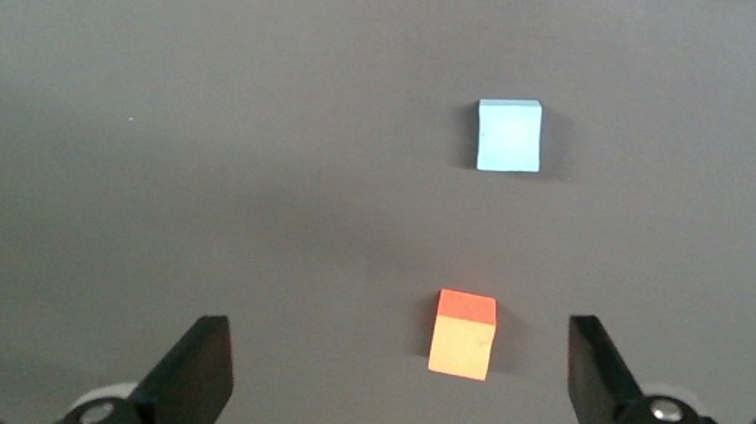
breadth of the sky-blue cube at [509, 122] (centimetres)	5.6
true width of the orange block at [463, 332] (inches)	2.3
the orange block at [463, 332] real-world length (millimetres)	83
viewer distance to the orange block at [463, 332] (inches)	23.0
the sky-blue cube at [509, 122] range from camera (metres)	0.546
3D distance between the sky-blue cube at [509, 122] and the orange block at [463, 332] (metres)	0.220
